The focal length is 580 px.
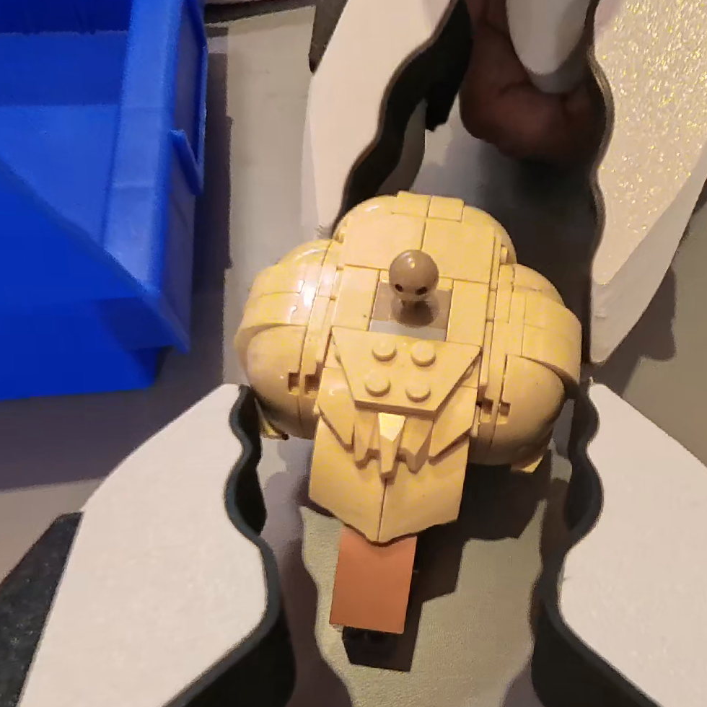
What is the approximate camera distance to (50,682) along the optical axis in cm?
6.4

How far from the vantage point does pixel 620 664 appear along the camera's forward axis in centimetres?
5.9

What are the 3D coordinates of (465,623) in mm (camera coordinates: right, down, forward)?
(31, 74, 146)

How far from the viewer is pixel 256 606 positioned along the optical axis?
0.071m

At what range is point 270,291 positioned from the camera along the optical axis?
134 millimetres

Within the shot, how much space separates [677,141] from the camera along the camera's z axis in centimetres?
12.8

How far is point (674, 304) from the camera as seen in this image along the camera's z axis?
0.666 feet

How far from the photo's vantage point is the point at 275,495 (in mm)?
170

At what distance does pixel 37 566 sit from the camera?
8.1 cm

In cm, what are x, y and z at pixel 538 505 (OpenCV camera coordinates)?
(5.6, 4.6, 16.3)

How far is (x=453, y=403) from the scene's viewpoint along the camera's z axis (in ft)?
0.384

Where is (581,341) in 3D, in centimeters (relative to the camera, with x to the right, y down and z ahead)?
(5.8, -0.2, 14.2)
